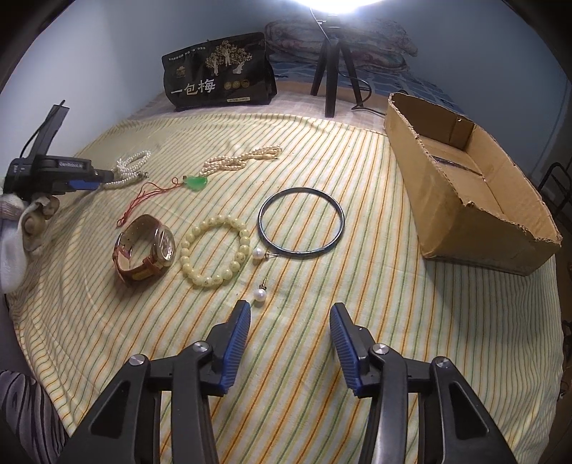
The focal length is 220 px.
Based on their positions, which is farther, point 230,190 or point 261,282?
point 230,190

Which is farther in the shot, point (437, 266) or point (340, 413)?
point (437, 266)

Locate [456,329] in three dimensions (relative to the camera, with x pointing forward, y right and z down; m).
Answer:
(0.117, 0.123, 0.059)

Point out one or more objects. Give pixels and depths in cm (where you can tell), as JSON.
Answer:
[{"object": "cream bead bracelet", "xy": [215, 250]}, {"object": "red cord", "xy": [141, 196]}, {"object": "ring-light tripod", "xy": [331, 64]}, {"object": "black printed bag", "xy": [218, 71], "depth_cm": 30.6}, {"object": "pearl earring", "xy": [260, 294], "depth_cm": 13.8}, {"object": "open cardboard box", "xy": [465, 186], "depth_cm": 19.8}]

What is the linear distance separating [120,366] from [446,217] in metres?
0.248

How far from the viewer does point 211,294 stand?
14.3 centimetres

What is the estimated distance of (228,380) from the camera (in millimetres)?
67

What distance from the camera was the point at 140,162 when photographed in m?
0.245

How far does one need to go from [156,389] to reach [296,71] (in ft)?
2.925

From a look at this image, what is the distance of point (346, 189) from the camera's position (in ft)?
0.641

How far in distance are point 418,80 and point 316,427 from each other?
1.477 metres

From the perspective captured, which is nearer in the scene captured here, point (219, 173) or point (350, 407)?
point (350, 407)

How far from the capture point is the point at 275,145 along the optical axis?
9.70 inches

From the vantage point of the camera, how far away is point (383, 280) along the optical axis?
0.144 m

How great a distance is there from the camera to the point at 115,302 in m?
0.138

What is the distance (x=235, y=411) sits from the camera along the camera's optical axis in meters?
0.099

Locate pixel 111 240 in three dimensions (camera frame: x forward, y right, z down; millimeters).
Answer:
(174, -182, -9)

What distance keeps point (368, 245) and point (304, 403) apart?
0.393 feet
